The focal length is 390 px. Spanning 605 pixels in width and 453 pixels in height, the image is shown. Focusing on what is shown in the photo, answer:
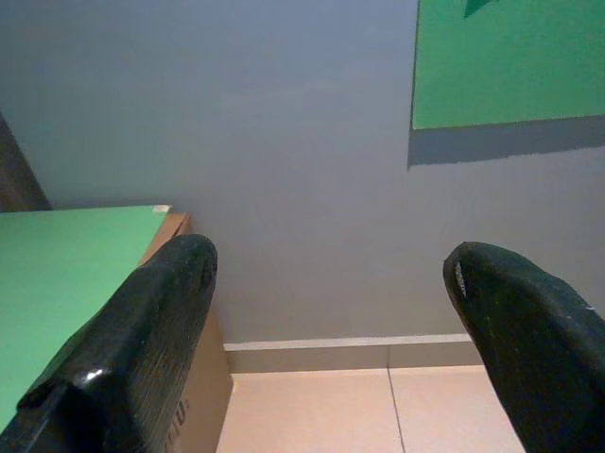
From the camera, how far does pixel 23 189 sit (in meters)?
0.718

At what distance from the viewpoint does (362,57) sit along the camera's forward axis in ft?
1.821

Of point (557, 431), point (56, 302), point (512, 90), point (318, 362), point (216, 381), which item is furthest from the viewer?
point (318, 362)

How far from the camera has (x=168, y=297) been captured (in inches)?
2.81

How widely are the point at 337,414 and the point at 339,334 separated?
17.2 centimetres

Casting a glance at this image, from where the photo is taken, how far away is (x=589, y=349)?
2.28 inches

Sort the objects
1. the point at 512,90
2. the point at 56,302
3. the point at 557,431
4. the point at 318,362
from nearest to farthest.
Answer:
the point at 557,431 → the point at 56,302 → the point at 512,90 → the point at 318,362

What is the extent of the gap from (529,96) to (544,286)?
24.08 inches

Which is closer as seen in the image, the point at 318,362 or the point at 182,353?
the point at 182,353

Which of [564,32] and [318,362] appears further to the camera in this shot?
[318,362]

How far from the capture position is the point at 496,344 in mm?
80

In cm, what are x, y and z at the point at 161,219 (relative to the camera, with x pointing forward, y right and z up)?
(63.4, -23.4, 1.2)

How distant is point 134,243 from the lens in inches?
22.79

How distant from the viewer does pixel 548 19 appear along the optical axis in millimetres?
511

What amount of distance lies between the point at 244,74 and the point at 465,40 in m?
0.316

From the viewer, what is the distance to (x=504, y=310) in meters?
0.076

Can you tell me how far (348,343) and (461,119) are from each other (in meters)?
0.559

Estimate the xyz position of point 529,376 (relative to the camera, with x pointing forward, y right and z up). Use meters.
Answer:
(0.070, 0.041, -0.027)

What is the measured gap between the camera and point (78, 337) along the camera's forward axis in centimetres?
6.3

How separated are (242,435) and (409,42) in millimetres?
811

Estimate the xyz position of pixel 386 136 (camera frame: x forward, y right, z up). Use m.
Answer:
(0.625, 0.132, 0.146)

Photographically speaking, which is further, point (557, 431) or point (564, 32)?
point (564, 32)

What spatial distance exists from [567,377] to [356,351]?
90.0cm
